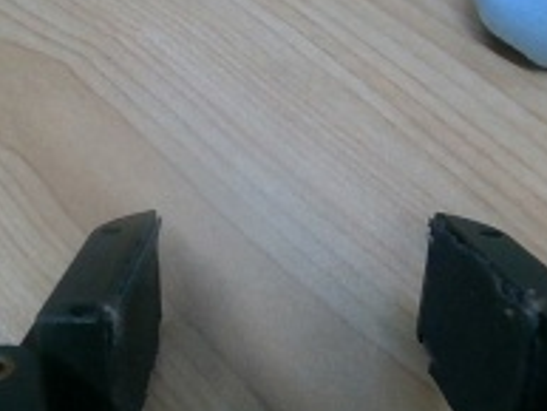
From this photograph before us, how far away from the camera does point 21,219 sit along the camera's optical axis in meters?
0.12

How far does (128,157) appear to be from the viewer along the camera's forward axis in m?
0.13

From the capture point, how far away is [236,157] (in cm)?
12.7

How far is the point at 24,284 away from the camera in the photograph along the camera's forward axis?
4.35 inches

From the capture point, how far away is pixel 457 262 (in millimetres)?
85

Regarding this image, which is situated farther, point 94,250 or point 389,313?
point 389,313

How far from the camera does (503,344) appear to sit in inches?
2.92

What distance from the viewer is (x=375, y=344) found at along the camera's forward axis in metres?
0.11

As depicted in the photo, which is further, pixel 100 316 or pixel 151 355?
pixel 151 355

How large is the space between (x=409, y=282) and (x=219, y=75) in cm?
6.2

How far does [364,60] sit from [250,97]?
0.03m

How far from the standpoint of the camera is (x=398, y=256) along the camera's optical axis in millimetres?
118

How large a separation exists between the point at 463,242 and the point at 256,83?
6.8 centimetres

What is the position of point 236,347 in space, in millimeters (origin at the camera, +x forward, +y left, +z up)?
(107, 7, -25)

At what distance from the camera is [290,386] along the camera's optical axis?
10.4cm

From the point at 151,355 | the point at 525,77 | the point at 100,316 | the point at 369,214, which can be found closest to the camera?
the point at 100,316

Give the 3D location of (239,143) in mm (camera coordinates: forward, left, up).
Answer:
(129, 7, 13)

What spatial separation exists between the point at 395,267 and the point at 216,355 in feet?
0.12

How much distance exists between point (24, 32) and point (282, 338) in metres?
0.09

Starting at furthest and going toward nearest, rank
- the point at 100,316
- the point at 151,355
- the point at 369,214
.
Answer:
the point at 369,214, the point at 151,355, the point at 100,316

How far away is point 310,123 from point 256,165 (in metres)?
0.02

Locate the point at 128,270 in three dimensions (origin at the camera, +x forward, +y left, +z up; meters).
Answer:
(0.077, 0.018, -0.008)
